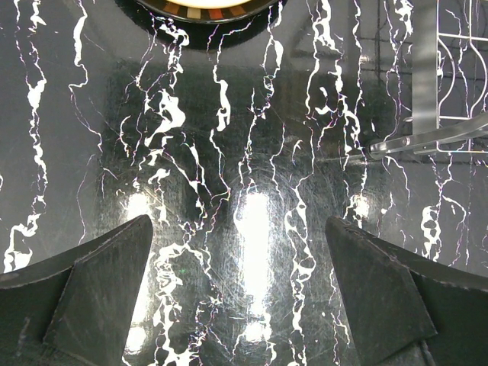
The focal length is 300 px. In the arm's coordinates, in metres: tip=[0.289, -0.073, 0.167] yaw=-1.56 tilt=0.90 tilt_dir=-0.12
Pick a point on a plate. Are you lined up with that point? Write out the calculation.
Plate: at (187, 13)
Spot straight below the gripper: (217, 208)
Gap right in the image ≈ -0.033 m
Gap up in the image ≈ 0.181 m
Image right, in the arm's axes = (cos(yaw), sin(yaw)) = (cos(-1.56), sin(-1.56)) = (0.011, -1.000)
Image up, in the arm's axes = (-sin(yaw), cos(yaw)) = (1.000, 0.011)
Move = gap right * image right + gap up * image up = -0.033 * (0.011, -1.000) + 0.181 * (1.000, 0.011) = (0.181, 0.035) m
Goal = tip + move = (0.289, -0.073) + (0.181, 0.035) = (0.470, -0.038) m
Length of the move = sqrt(0.181^2 + 0.035^2) = 0.184 m
Lined up (within 0.02 m)? 0.184 >= 0.02, so no
